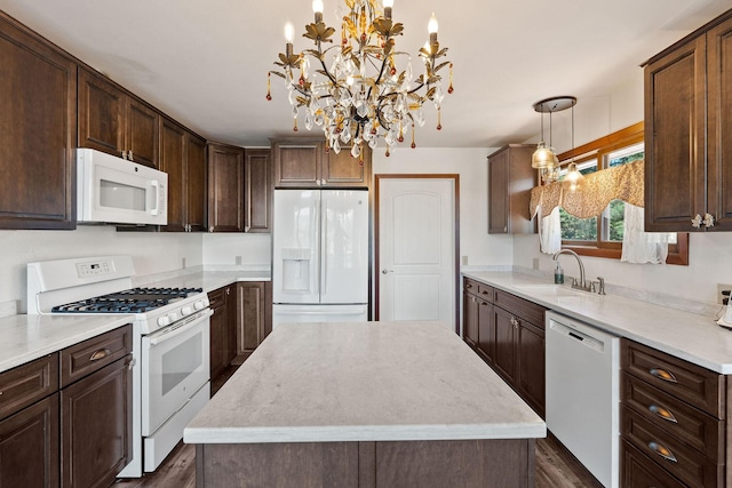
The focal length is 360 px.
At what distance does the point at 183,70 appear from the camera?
2291 mm

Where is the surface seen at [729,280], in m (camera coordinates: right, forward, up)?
(1.86, 1.84, -0.19)

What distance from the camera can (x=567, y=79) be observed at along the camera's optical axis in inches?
94.3

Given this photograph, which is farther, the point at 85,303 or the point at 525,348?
the point at 525,348

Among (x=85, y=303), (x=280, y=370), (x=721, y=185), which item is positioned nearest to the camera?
(x=280, y=370)

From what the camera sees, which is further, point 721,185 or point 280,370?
point 721,185

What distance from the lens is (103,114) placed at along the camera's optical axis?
213 centimetres

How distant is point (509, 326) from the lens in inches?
116

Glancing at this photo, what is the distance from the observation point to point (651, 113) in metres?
1.85

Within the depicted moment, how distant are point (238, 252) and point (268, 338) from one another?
2.86 metres

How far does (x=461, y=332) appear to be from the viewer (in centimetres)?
418

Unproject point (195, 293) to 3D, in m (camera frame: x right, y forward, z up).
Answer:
(-1.28, 2.69, -0.37)

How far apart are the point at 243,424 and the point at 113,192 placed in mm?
1937

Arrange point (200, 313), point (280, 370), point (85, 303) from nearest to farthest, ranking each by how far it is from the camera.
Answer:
point (280, 370) < point (85, 303) < point (200, 313)

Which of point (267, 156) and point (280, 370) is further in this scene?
point (267, 156)

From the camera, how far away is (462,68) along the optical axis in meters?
2.25

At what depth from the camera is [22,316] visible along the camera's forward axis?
6.37ft

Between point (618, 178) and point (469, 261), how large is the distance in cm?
202

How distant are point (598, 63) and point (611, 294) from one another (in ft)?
5.11

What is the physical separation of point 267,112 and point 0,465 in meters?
2.62

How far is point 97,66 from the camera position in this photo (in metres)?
2.26

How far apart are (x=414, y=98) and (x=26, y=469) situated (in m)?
2.11

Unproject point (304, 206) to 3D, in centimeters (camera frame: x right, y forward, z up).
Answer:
(-59, 346, 36)
